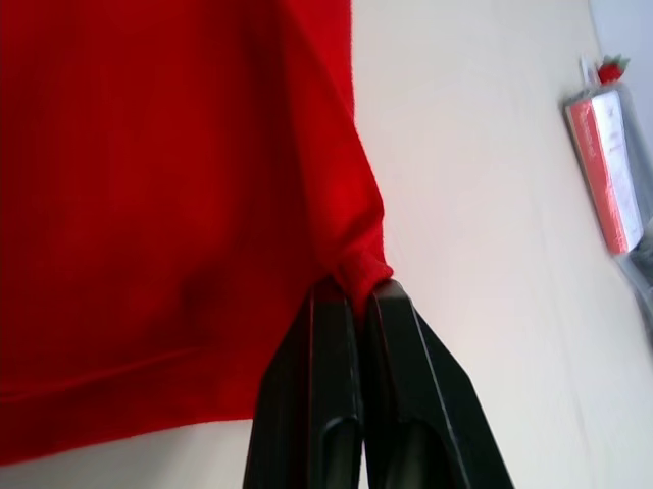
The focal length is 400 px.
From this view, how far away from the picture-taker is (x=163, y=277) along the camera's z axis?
0.099m

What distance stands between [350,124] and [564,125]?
380 millimetres

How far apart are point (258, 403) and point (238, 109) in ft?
0.286

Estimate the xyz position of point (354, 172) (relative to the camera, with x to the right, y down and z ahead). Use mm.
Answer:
(7, -17, 96)

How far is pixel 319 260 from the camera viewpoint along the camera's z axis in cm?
9.2

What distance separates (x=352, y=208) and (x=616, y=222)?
0.371 meters

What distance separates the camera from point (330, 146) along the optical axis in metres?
0.098

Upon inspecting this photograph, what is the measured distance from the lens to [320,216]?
0.299 feet

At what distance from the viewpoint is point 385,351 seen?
2.52 inches

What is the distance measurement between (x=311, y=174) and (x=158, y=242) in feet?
0.139

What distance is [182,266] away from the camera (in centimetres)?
10.2

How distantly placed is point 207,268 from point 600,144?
1.297 ft

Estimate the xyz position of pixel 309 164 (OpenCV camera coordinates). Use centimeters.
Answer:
(-0.4, -1.8, 9.6)

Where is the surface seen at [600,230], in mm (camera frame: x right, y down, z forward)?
(272, -11, 388)

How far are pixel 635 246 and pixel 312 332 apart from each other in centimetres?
42.2

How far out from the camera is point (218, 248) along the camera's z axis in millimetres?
107

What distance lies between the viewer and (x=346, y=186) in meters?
0.094

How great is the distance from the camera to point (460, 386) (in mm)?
63
